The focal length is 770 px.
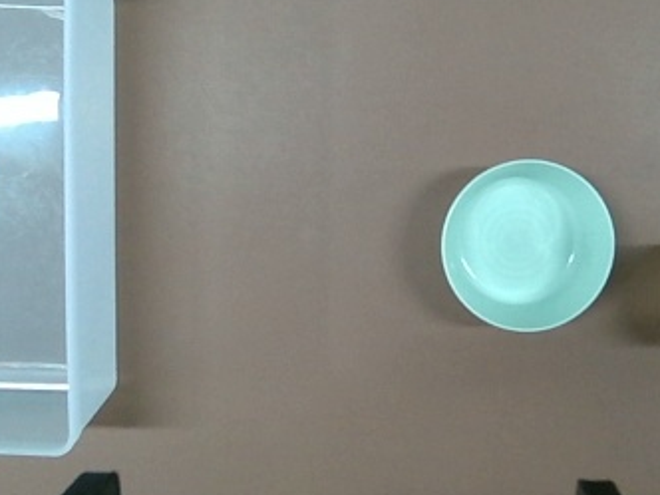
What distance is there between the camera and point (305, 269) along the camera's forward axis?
581 millimetres

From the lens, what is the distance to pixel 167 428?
59.9 cm

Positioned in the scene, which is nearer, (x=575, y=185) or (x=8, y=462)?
(x=575, y=185)

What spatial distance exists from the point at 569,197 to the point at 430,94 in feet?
0.417

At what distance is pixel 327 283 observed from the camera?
0.581 metres

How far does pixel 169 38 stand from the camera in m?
0.572

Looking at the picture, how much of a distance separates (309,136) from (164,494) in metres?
0.294

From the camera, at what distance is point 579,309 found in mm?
534

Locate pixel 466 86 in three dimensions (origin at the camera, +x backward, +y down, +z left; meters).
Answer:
(-0.560, -0.119, -0.101)

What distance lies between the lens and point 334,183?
57.4 centimetres

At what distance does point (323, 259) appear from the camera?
580mm

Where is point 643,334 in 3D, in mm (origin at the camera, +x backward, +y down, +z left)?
(-568, 67, -238)

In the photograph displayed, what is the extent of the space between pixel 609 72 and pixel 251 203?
11.12 inches

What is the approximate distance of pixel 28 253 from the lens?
0.593 meters

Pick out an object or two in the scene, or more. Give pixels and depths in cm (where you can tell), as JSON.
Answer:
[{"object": "clear plastic bin", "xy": [88, 193]}, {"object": "mint green bowl", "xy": [529, 243], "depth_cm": 56.6}]

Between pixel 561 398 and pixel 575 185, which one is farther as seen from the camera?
pixel 561 398

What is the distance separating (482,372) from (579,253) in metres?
0.116

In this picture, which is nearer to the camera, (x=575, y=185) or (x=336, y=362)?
(x=575, y=185)
